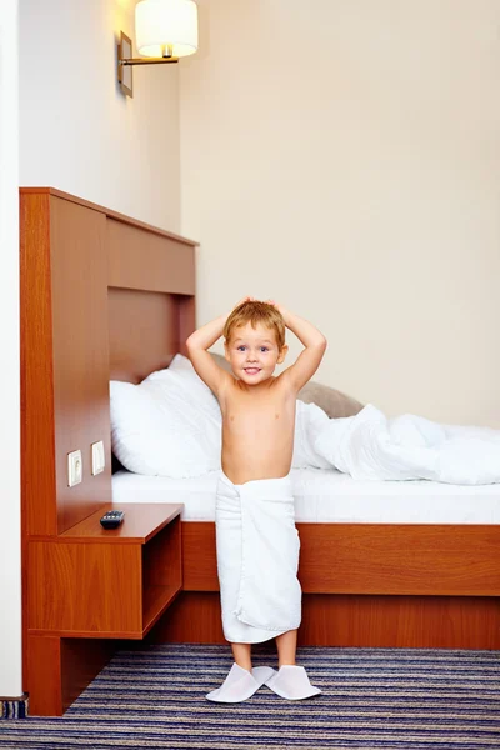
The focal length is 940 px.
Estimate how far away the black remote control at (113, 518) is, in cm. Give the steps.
Edges: (100, 520), (124, 520)
Actual span across the view ≈ 6.1 cm
Span in pixels = 124 - 100 = 24 px
Distance = focal length × actual span / span in pixels = 940 × 6.1 / 24 = 238.9 cm
